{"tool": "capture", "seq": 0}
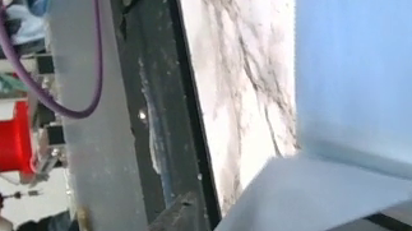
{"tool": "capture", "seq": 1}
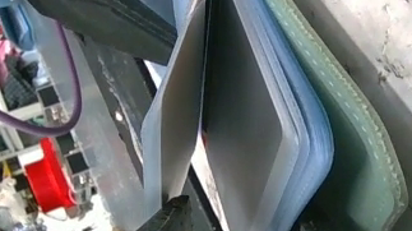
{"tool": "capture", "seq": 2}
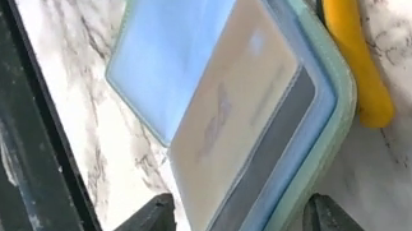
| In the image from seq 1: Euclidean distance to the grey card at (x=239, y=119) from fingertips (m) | 0.026 |
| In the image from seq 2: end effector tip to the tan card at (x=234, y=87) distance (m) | 0.053 |
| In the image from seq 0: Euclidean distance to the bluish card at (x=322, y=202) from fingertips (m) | 0.024 |
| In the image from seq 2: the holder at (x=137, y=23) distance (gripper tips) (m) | 0.126 |
